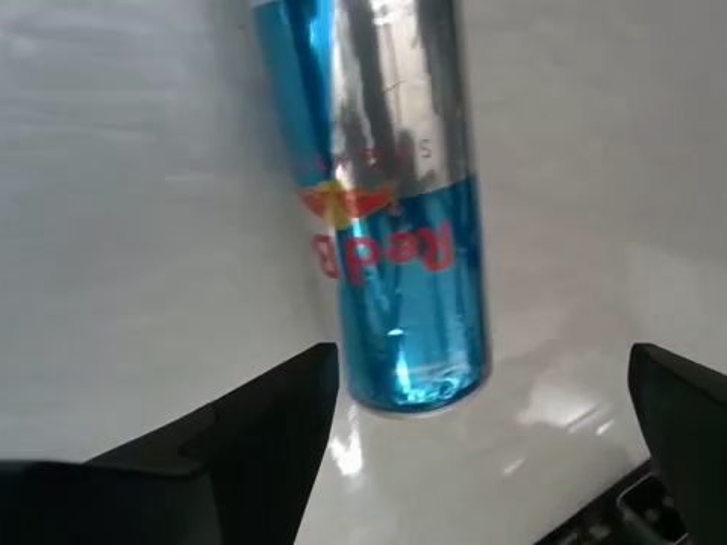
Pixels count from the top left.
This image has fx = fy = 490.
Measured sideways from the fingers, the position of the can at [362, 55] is 1.1 inches left.
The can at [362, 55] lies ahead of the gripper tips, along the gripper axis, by 1.0 inches.
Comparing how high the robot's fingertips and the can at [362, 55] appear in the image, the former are lower.
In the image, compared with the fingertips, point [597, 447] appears lower.
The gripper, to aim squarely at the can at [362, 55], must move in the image up.
